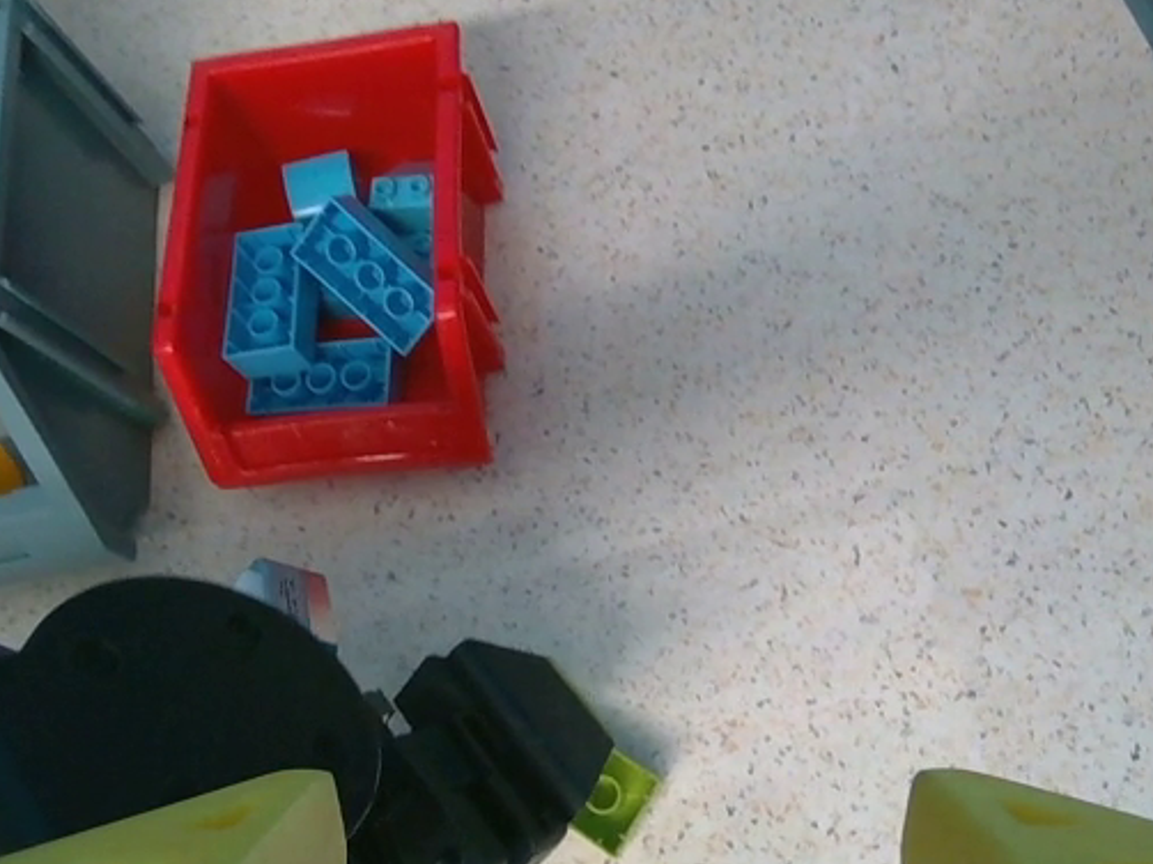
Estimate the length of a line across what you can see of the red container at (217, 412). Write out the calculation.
Actual span ≈ 18.3 cm
Edge pixels: (308, 44), (347, 475)
Apparent span = √((347 − 308)² + (475 − 44)²) = 433 px
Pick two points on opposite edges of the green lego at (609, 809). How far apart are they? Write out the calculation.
Actual span ≈ 3.1 cm
Edge pixels: (591, 840), (638, 764)
Apparent span = √((638 − 591)² + (840 − 764)²) = 89 px
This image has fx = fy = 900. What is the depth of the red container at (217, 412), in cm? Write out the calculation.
Distance = focal length × actual span ÷ apparent span = 900 × 18.3 ÷ 433 = 38.0 cm
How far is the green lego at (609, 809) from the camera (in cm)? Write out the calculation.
Distance = focal length × actual span ÷ apparent span = 900 × 3.1 ÷ 89 = 31.3 cm
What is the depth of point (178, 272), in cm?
34.8
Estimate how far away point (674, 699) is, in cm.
34.9
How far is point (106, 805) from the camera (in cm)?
11.6
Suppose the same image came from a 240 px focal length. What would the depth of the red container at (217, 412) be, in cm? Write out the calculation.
Distance = focal length × actual span ÷ apparent span = 240 × 18.3 ÷ 433 = 10.1 cm
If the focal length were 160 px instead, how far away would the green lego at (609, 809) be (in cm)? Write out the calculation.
Distance = focal length × actual span ÷ apparent span = 160 × 3.1 ÷ 89 = 5.6 cm
